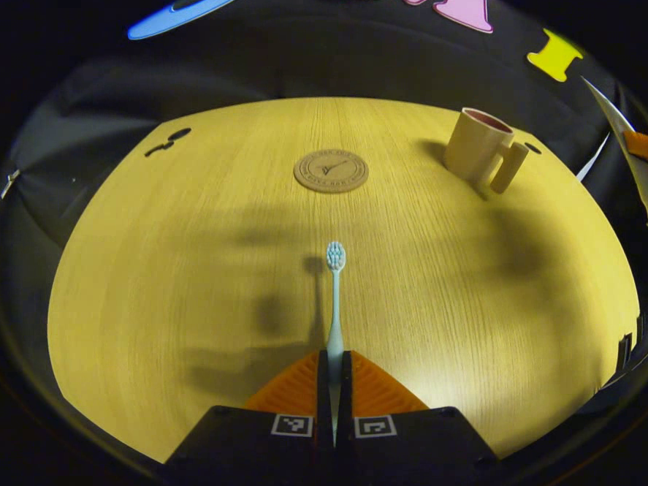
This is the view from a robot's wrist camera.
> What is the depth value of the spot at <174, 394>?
The spot at <174, 394> sits about 0.12 metres away.
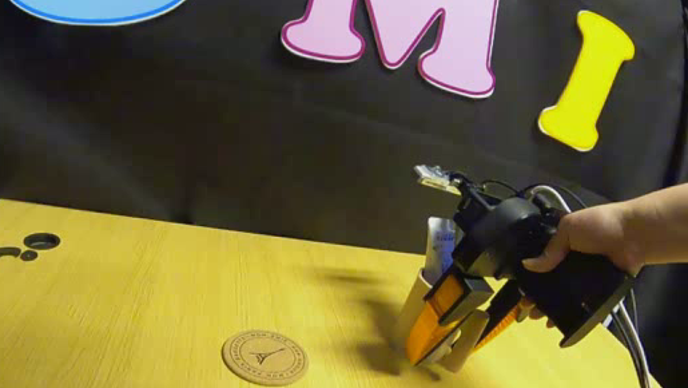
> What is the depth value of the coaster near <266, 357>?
The coaster near <266, 357> sits about 0.39 metres away.
